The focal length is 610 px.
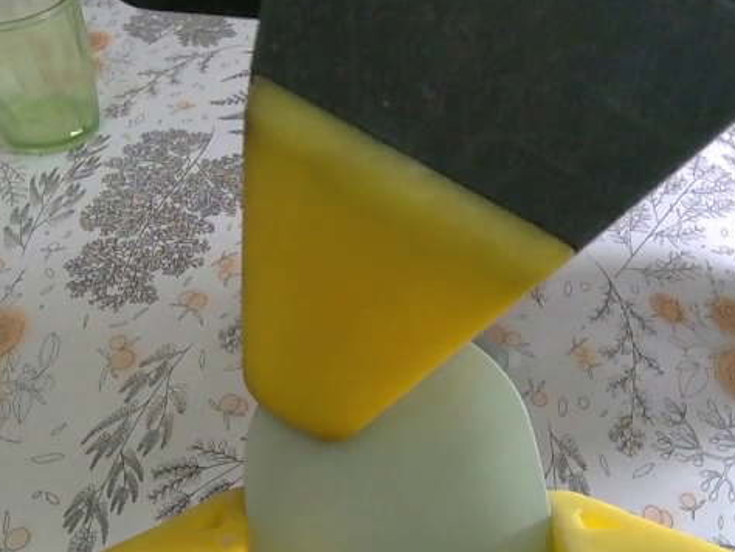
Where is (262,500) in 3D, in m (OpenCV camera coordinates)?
(-0.013, 0.029, 0.076)

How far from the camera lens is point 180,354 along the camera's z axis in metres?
0.308

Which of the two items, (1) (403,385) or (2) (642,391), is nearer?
(1) (403,385)

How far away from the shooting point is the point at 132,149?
41.1 centimetres

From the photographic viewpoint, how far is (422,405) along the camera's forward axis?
80 millimetres

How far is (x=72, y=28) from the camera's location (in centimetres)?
36.3

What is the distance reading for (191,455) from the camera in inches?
10.73

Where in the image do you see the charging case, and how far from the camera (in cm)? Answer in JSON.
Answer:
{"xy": [397, 523], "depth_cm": 7.4}

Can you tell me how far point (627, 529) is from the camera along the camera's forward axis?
72 mm

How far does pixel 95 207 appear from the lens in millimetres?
374

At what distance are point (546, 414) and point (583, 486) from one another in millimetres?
38

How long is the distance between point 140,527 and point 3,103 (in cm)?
26.5

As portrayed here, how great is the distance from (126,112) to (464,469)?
0.428 meters

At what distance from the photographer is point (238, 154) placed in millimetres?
413

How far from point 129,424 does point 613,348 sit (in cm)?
24.8

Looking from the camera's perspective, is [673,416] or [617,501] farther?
[673,416]

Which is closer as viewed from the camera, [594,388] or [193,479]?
[193,479]

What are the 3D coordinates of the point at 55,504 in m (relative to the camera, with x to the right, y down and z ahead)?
(-0.132, 0.097, 0.256)
